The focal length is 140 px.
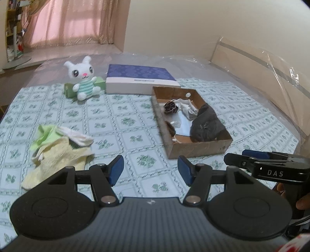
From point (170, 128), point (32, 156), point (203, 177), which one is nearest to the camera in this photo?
point (203, 177)

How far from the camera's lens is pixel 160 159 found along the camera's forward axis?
1.317 ft

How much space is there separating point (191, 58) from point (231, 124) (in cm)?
111.5

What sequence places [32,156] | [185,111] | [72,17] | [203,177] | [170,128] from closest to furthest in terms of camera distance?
[203,177]
[32,156]
[170,128]
[185,111]
[72,17]

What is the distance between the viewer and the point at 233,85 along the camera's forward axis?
3.763 feet

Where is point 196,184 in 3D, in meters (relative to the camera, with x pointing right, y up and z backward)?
(0.026, -0.035, -0.074)

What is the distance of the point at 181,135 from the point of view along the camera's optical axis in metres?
0.491

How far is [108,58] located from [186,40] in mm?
974

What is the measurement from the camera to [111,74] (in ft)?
2.181

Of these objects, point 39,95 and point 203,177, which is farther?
point 39,95

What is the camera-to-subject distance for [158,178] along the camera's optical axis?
1.142ft

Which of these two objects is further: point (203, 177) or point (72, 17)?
point (72, 17)

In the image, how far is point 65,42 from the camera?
1.521 metres

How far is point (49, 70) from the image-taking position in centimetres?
77.6

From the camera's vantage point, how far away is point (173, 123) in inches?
20.00

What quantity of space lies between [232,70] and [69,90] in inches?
68.13

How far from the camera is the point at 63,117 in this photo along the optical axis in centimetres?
45.4

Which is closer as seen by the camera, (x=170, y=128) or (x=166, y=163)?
(x=166, y=163)

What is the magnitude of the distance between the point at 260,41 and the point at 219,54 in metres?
0.638

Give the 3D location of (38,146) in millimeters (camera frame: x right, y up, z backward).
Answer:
(-300, -64, -296)

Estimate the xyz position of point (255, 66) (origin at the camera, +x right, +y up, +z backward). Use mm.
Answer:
(1157, 627, -1196)

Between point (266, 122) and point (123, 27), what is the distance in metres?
1.521

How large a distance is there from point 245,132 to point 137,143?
19.77 inches
